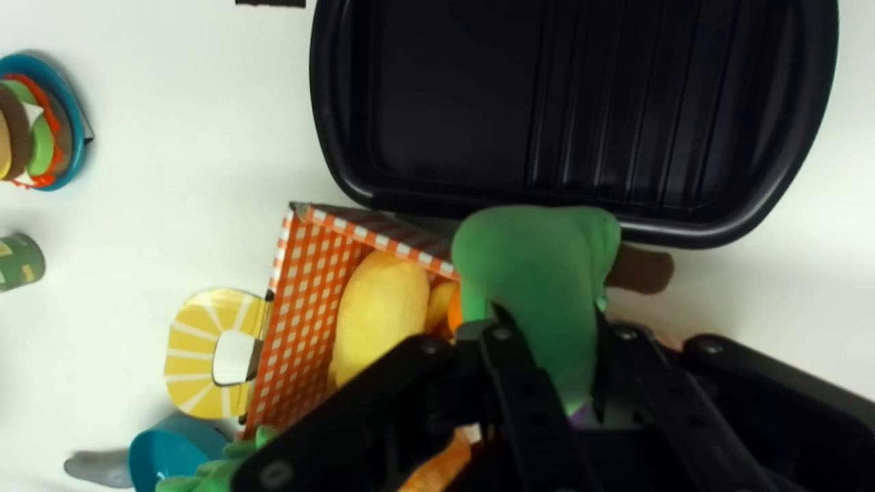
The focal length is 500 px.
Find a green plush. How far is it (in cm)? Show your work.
Position in the image: (533, 251)
Endpoints: (460, 287), (595, 314)
Apparent size = √((595 - 460)² + (314 - 287)²) = 138 px
Real size ≈ 4.0 cm
Depth = focal length · real size / apparent size = 500 · 4.0 / 138 = 14.5 cm
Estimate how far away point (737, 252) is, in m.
0.28
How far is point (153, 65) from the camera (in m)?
0.35
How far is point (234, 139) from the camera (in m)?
0.35
